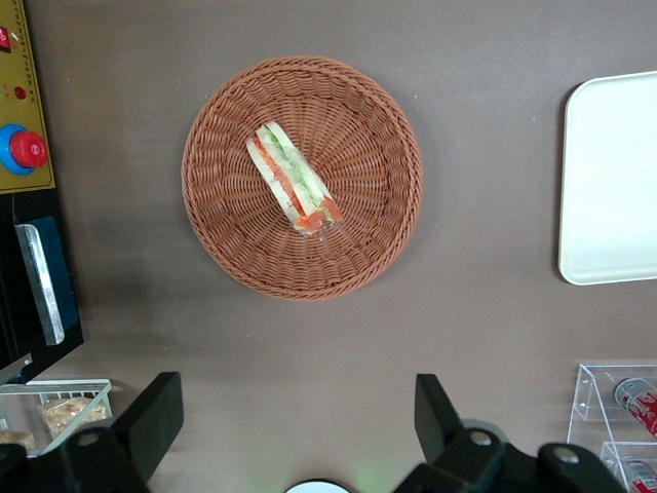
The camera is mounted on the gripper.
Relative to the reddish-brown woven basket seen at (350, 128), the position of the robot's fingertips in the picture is lower.
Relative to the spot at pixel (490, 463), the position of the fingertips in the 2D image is higher.
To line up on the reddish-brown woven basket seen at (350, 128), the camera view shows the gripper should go up.
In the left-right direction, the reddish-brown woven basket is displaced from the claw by 3.8 cm to the right.
